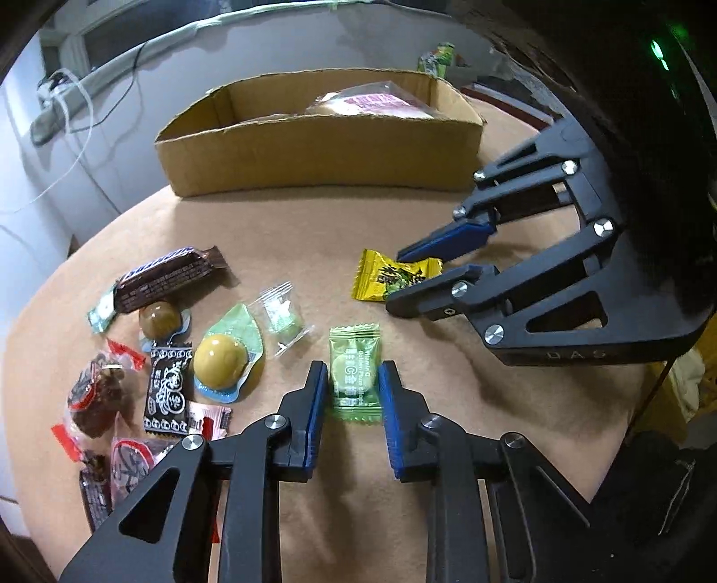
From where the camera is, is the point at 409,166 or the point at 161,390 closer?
the point at 161,390

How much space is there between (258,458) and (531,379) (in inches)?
5.32

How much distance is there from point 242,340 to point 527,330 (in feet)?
0.41

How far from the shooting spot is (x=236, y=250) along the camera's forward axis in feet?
0.55

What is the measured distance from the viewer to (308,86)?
247 millimetres

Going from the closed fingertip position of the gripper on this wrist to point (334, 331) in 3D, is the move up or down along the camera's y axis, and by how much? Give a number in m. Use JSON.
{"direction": "up", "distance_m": 0.019}

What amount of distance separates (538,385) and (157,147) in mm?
301

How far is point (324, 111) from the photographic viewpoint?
0.22m

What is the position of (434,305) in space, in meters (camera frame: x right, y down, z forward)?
(0.035, 0.003, 0.116)

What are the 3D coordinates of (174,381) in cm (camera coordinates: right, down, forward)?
(-8.8, 4.1, 11.1)

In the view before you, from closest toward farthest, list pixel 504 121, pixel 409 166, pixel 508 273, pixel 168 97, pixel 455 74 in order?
1. pixel 508 273
2. pixel 409 166
3. pixel 504 121
4. pixel 168 97
5. pixel 455 74

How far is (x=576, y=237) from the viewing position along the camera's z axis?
2.53 inches

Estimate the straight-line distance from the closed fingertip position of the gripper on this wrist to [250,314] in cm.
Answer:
6.2

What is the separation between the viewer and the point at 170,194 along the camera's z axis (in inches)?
8.11

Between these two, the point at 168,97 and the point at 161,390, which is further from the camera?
the point at 168,97

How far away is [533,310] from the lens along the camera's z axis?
70 millimetres

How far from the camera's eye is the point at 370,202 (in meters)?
0.19

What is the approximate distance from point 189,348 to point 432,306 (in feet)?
0.40

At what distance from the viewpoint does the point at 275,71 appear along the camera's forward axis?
1.532 ft

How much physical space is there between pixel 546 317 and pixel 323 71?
32.2cm

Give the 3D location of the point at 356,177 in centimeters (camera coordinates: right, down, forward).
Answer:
(0.2, -8.8, 18.8)

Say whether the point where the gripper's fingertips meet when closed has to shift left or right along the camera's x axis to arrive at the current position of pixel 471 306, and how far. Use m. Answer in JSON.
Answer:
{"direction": "right", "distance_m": 0.043}

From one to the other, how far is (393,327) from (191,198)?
0.20 metres

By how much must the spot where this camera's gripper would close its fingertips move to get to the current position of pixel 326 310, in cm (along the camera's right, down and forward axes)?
(-1.4, -2.8, 1.4)

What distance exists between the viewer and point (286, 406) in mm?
86

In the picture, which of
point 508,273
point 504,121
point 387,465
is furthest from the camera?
point 504,121

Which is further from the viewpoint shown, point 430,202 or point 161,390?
point 430,202
